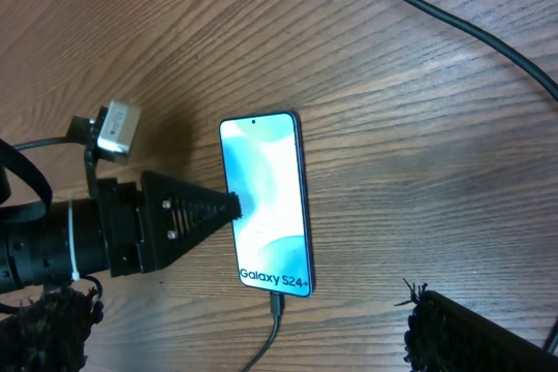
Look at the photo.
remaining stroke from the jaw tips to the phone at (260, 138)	7.7 inches
